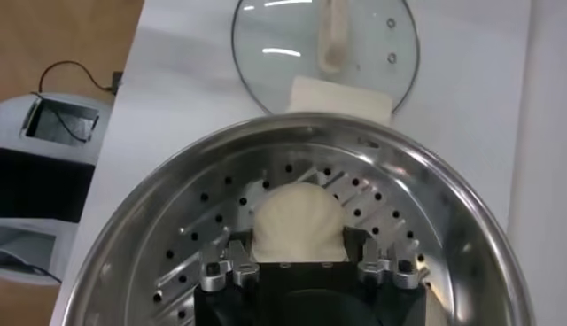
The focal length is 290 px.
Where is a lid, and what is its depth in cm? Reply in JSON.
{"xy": [345, 42], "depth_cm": 35.5}
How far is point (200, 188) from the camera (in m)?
0.250
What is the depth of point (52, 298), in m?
1.016
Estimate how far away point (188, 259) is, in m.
0.246
